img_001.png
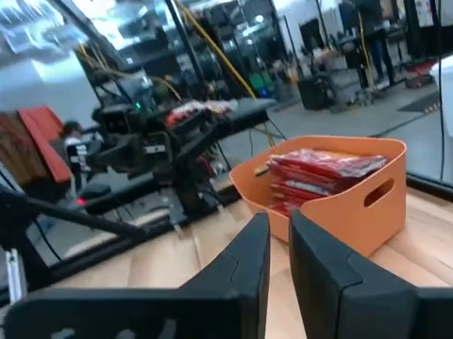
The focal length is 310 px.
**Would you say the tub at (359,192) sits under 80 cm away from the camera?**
Yes.

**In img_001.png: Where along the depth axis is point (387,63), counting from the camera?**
About 381 cm.

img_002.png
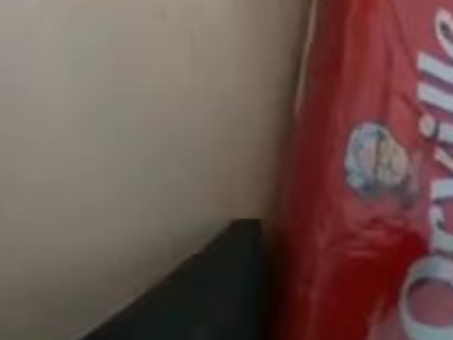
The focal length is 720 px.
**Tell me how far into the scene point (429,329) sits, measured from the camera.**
About 11 cm.

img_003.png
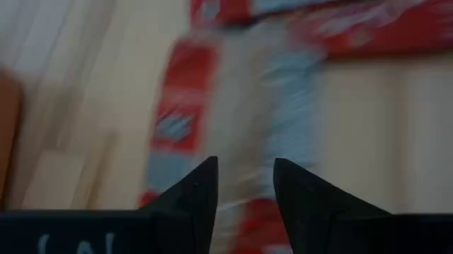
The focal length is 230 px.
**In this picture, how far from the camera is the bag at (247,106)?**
About 16 cm.

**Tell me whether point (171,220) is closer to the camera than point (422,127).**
Yes.

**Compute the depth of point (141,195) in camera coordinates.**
About 16 cm.

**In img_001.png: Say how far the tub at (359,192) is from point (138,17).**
About 423 cm.

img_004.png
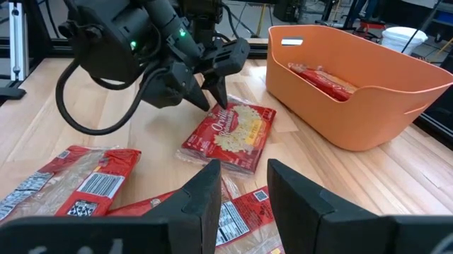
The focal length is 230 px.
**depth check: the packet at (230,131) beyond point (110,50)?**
Yes.

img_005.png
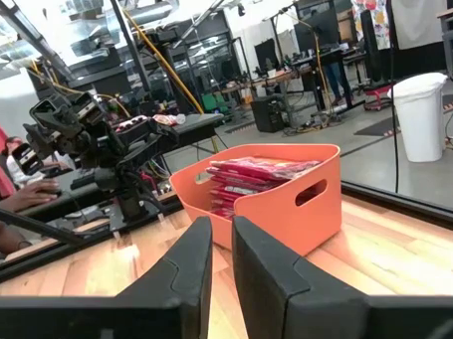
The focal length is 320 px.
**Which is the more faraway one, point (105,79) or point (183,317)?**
Point (105,79).

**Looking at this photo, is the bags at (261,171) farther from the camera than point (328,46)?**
No.

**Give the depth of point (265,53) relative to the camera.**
About 492 cm.

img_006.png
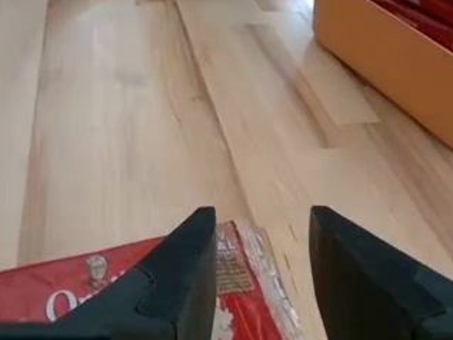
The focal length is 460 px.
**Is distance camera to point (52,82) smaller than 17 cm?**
No.

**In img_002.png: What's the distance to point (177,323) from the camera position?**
About 7 cm.

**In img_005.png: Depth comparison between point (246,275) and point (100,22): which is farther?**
Point (100,22).

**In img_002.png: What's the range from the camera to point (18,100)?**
About 9 cm.

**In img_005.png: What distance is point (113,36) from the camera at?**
About 440 cm.

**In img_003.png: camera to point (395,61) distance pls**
About 16 cm.

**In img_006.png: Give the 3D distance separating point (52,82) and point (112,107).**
About 6 cm.

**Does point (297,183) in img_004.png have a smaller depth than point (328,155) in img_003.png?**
Yes.

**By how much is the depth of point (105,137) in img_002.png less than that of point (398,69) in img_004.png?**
29 cm.

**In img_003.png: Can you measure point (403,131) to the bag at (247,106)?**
About 10 cm.

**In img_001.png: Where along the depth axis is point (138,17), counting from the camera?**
About 391 cm.

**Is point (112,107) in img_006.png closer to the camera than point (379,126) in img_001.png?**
Yes.

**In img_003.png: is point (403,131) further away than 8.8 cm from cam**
Yes.

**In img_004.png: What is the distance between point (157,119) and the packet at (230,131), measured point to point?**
About 12 cm.

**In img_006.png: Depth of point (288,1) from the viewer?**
About 54 cm.

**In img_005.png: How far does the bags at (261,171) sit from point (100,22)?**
About 474 cm.

